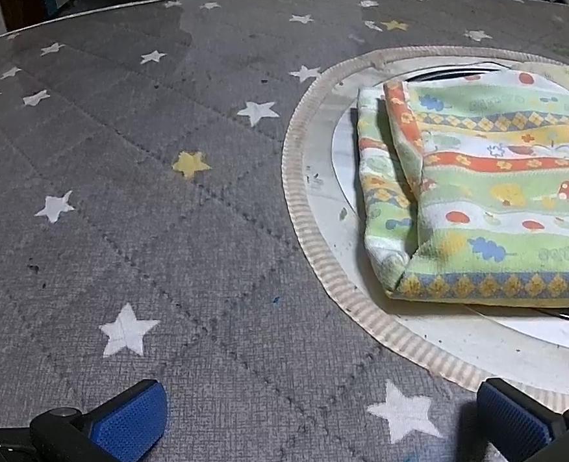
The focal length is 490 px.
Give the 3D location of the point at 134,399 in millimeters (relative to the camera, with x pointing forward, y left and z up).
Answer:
(115, 39, -42)

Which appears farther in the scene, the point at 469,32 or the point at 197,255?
the point at 469,32

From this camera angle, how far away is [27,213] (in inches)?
8.53

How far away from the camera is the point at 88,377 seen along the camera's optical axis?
0.148 meters

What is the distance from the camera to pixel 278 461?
0.417 feet

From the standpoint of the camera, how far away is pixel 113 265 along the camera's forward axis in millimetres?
186

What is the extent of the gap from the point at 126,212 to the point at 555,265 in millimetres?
176

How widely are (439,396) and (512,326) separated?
1.67 inches

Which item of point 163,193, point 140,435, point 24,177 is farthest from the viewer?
point 24,177

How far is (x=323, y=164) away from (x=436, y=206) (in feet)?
0.235

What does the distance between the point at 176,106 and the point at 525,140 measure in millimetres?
193

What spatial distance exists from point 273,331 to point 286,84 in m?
0.178

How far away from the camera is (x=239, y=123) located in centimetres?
25.9

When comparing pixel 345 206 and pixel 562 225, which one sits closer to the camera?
pixel 562 225

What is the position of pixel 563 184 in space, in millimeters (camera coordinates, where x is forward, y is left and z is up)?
(180, -117, 22)

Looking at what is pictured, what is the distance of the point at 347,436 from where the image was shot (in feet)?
0.431

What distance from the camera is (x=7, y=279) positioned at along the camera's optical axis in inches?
7.28

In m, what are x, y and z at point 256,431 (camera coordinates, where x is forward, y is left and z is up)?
(0.134, 0.009, -0.059)

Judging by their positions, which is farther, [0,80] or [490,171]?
[0,80]

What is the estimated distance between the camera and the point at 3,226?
0.693 ft

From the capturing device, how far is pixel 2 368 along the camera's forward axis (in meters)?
0.151

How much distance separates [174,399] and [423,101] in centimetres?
18.2

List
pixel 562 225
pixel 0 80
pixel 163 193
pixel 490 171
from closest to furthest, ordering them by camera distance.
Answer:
pixel 562 225 → pixel 490 171 → pixel 163 193 → pixel 0 80
